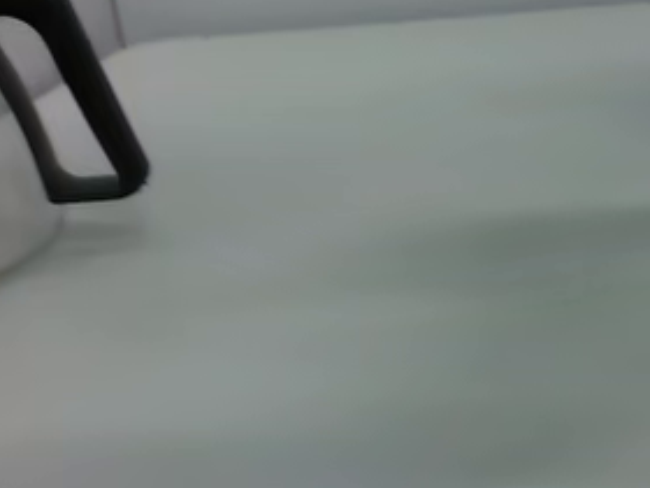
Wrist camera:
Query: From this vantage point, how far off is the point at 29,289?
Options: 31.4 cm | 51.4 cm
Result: 51.4 cm
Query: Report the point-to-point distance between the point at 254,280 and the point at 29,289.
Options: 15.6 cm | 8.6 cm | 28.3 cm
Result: 8.6 cm
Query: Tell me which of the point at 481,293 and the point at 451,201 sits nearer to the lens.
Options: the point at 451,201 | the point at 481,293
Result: the point at 481,293
